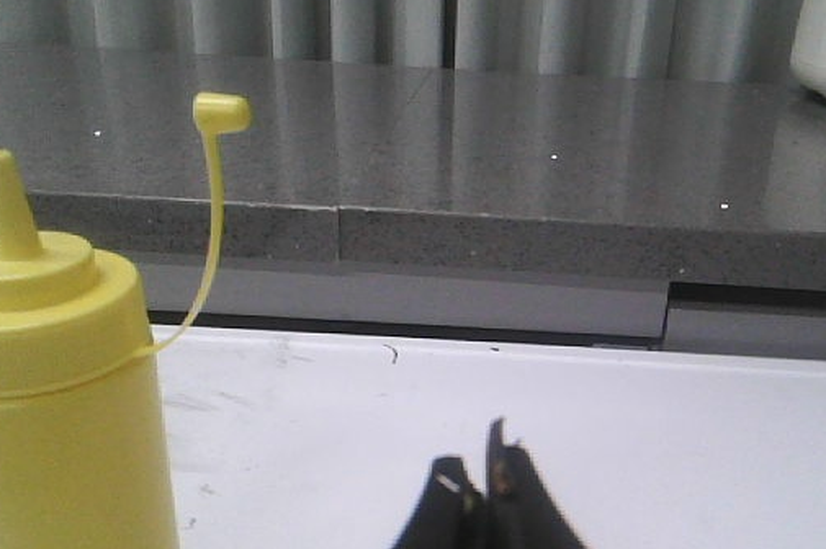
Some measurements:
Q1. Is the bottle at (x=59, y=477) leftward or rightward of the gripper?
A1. Left.

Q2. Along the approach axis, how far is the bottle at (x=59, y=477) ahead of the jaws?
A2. 10.0 cm.

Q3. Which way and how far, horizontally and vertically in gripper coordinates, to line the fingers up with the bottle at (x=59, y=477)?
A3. 11.8 cm left, 5.8 cm down.

